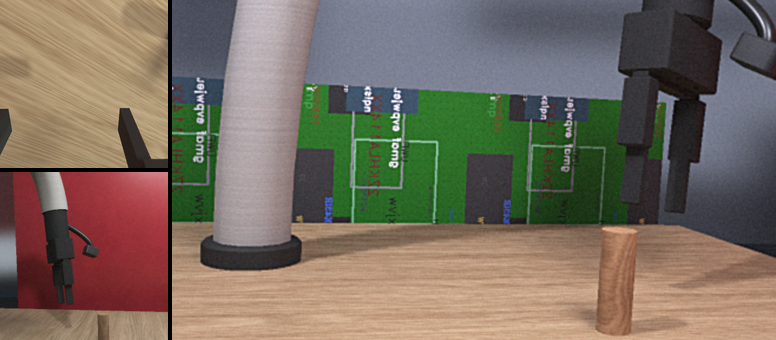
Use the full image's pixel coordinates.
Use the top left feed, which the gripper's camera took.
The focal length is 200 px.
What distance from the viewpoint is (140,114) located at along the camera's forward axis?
235mm

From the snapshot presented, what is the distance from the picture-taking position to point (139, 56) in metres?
0.21

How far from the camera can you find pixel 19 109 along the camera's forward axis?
0.20 meters

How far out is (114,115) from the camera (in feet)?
0.75

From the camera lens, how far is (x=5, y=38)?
17.8 cm

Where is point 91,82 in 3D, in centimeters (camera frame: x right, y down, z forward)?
(0.8, -0.1, 20.9)

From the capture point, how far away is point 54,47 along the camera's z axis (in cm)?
18.8

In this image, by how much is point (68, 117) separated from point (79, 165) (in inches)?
2.70

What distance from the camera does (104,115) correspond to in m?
0.23

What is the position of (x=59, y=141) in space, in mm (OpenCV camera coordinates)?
(-27, 64, 228)

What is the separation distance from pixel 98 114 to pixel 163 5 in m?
0.13

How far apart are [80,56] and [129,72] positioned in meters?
0.06

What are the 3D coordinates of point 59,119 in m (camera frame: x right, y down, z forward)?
(-0.026, 0.038, 0.217)

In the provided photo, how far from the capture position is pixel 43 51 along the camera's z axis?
0.19m

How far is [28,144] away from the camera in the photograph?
22.2cm
